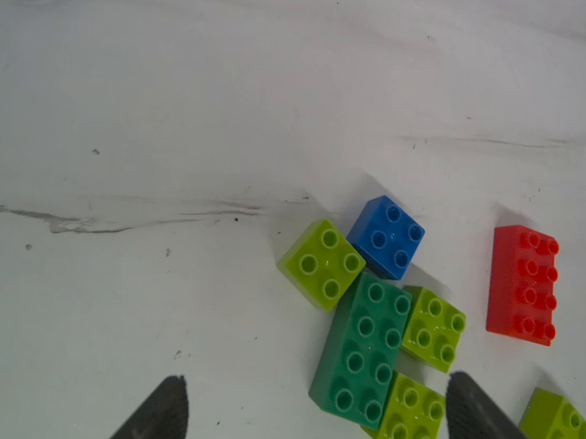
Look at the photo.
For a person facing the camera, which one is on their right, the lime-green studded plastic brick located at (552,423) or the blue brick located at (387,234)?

the blue brick

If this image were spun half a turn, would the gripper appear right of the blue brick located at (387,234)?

yes

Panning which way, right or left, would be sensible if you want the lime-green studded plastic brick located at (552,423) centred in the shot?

right

